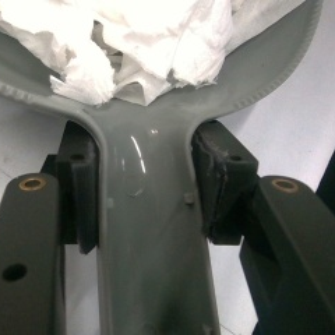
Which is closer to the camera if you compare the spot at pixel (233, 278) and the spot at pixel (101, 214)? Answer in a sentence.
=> From the camera's viewpoint, the closer of the spot at pixel (233, 278) and the spot at pixel (101, 214) is the spot at pixel (101, 214).
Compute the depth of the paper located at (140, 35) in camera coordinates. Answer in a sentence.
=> The distance from the camera to the paper located at (140, 35) is 100 millimeters.
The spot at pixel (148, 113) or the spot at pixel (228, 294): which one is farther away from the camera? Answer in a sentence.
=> For the spot at pixel (148, 113) versus the spot at pixel (228, 294), the deeper object is the spot at pixel (228, 294).
